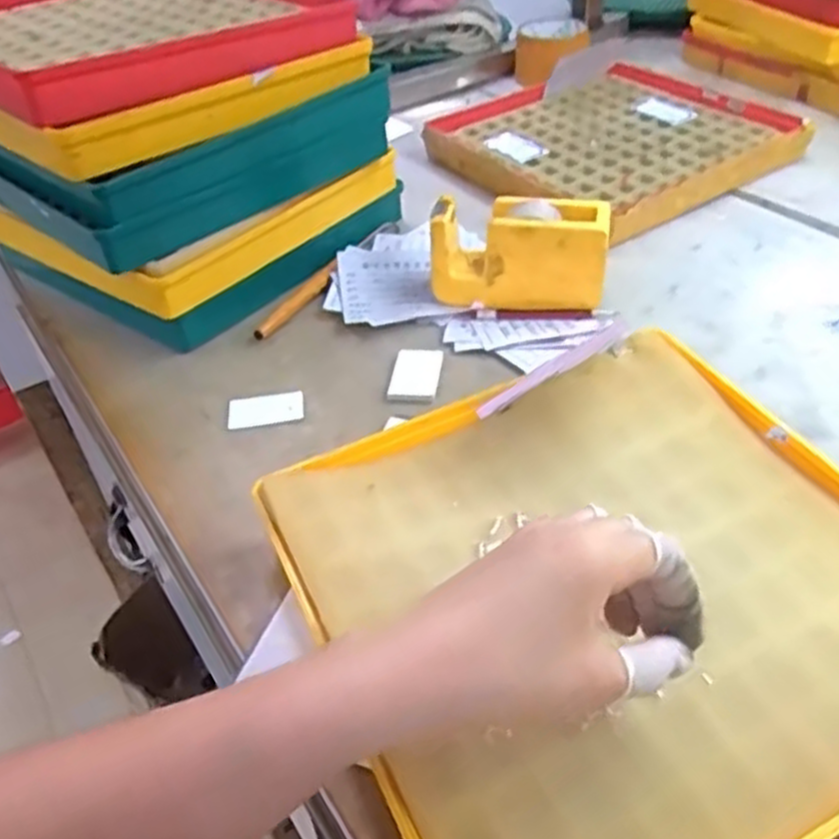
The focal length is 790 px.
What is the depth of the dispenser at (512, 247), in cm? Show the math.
Edge pixels: (430, 253), (607, 253)
Real size ~ 13.5 cm
Size in pixels = 607 - 430 = 177 px
Depth = focal length * real size / size in pixels = 790 * 13.5 / 177 = 60.3 cm
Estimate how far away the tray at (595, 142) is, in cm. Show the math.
Edge pixels: (424, 142), (811, 125)
Real size ~ 40.0 cm
Size in pixels = sqrt((811 - 424)**2 + (142 - 125)**2) = 387 px
Depth = focal length * real size / size in pixels = 790 * 40.0 / 387 = 81.7 cm
